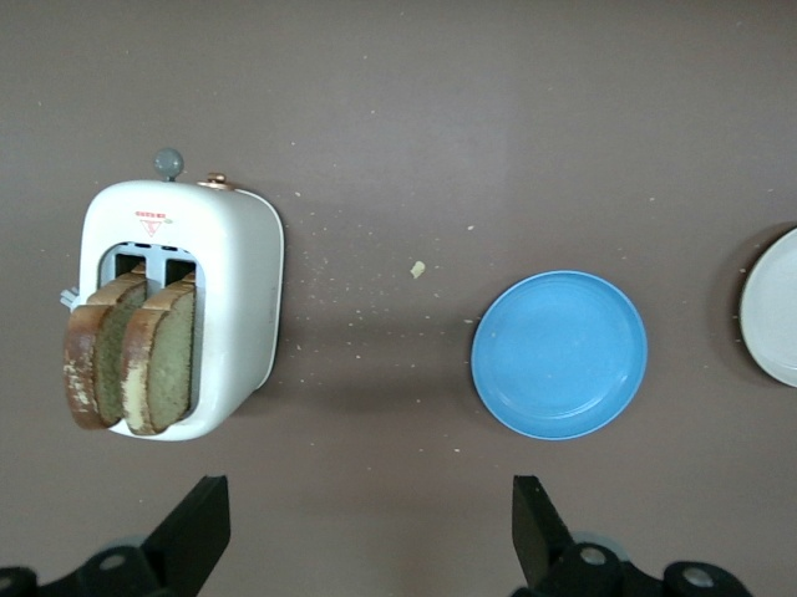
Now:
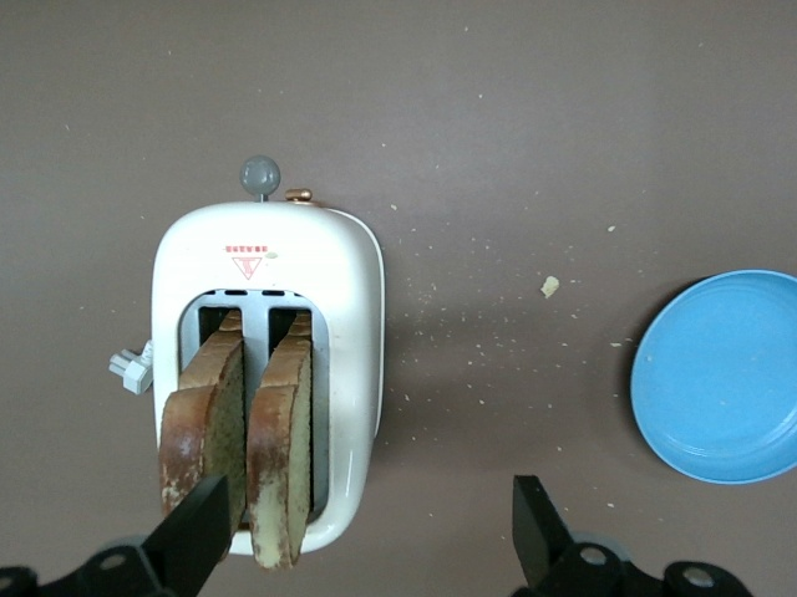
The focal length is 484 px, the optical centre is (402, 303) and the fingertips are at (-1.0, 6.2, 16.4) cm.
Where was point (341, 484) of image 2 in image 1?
[209, 390]
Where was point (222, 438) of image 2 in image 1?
[115, 342]
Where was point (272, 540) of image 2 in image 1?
[136, 408]
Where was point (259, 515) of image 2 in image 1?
[127, 389]
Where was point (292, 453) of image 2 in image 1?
[157, 354]
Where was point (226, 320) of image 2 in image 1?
[138, 266]
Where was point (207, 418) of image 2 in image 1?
[100, 324]
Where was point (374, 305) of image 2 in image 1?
[250, 266]
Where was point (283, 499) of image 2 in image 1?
[144, 380]
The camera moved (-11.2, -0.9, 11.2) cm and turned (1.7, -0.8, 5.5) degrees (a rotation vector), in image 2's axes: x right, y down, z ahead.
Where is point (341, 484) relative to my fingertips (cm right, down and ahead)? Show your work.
Same point in image 1: (209, 390)
Lens distortion: small
With the camera's turn undone = (209, 390) rotated by (-1.7, 0.8, -5.5) degrees = (225, 422)
Disparity in x = 225 - 341 = -116 px
Pixels from centre = 225 - 402 = -177 px
Depth = (focal length * move right - pixels from centre * move ahead) / disparity = (484 * (-11.2) - (-177) * 11.2) / (-116) = (-5420.8 - (-1982.4)) / (-116) = -3438.4 / (-116) = 29.6 cm
Right of the camera = (x - centre x) * depth / focal length = (341 - 402) * 29.6 / 484 = -3.7 cm
Down from the camera = (y - centre y) * depth / focal length = (484 - 303) * 29.6 / 484 = 11.1 cm
From the fingertips = (right, down, depth) - fingertips = (-3.7, 11.1, 29.6) - (-1.0, 6.2, 16.4) = (-2.7, 4.9, 13.2) cm
Between the fingers? no
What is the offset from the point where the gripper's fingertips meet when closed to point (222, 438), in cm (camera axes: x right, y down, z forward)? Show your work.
Same point in image 1: (115, 342)
Lens distortion: small
With the camera's turn undone = (115, 342) rotated by (-1.7, 0.8, -5.5) degrees = (129, 383)
Disparity in x = 129 - 222 = -93 px
Pixels from centre = 129 - 402 = -273 px
Depth = (focal length * move right - pixels from centre * move ahead) / disparity = (484 * (-11.2) - (-273) * 11.2) / (-93) = (-5420.8 - (-3057.6)) / (-93) = -2363.2 / (-93) = 25.4 cm
Right of the camera = (x - centre x) * depth / focal length = (222 - 402) * 25.4 / 484 = -9.4 cm
Down from the camera = (y - centre y) * depth / focal length = (438 - 303) * 25.4 / 484 = 7.1 cm
From the fingertips = (right, down, depth) - fingertips = (-9.4, 7.1, 25.4) - (-1.0, 6.2, 16.4) = (-8.4, 0.9, 9.0) cm
Between the fingers? no
